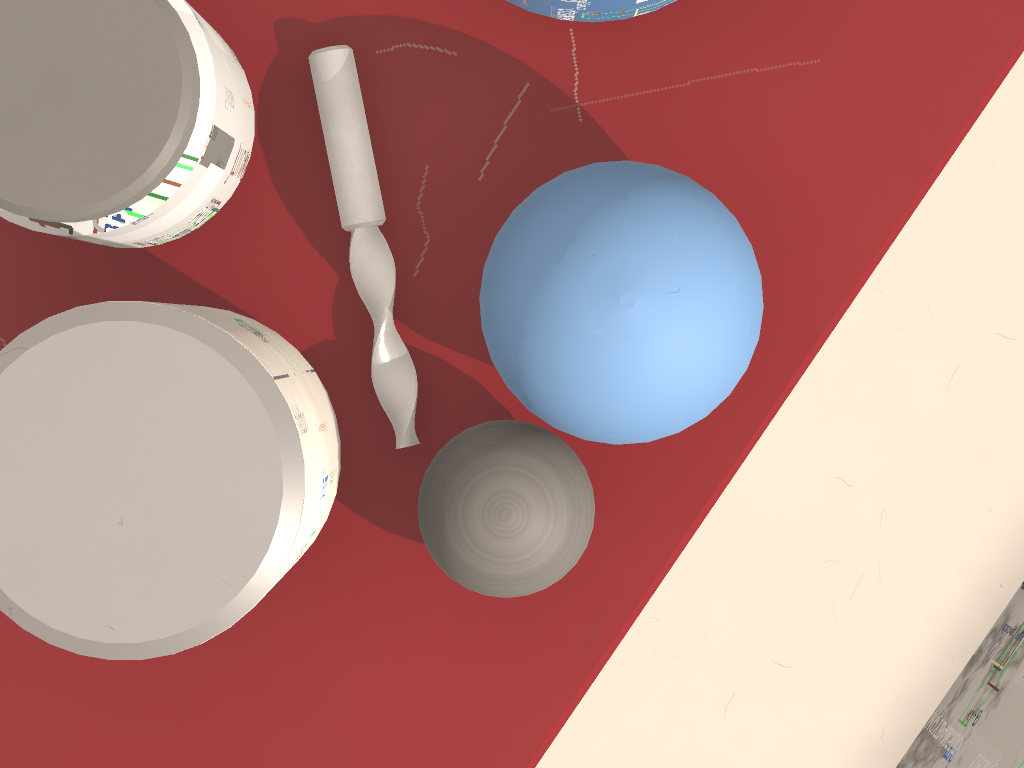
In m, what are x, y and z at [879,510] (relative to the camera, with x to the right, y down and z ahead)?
(0.236, 0.081, 1.519)

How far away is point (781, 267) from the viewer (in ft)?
1.940

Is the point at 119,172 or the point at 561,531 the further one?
the point at 561,531

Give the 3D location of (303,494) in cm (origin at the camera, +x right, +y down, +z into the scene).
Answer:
(-4.3, 2.3, 48.6)

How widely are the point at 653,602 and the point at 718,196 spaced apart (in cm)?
94.9

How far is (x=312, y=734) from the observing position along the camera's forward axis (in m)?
0.594

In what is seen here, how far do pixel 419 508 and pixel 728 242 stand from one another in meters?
0.098

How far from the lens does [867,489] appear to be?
4.982ft

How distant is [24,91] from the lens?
0.489m

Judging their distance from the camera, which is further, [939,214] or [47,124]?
[939,214]

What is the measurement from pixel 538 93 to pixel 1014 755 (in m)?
0.816

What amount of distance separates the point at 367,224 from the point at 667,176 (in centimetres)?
8.0

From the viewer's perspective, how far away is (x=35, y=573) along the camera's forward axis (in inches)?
19.01

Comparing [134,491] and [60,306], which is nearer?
[134,491]

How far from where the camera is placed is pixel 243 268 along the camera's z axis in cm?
59.1

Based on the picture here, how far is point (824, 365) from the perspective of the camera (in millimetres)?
1517

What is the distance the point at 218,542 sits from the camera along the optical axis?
0.483 meters
